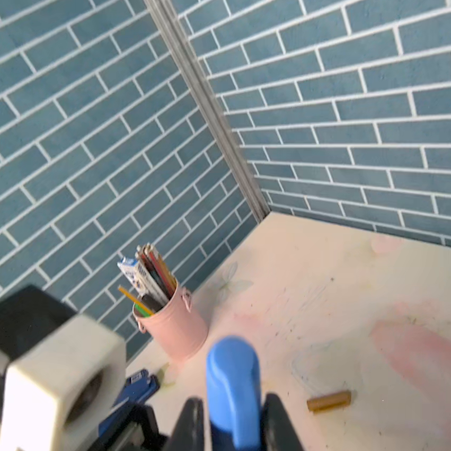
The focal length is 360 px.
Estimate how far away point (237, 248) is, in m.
0.84
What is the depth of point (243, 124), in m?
0.77
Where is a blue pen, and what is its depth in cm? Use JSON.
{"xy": [234, 368], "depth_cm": 8.1}
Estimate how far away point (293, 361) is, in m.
0.55
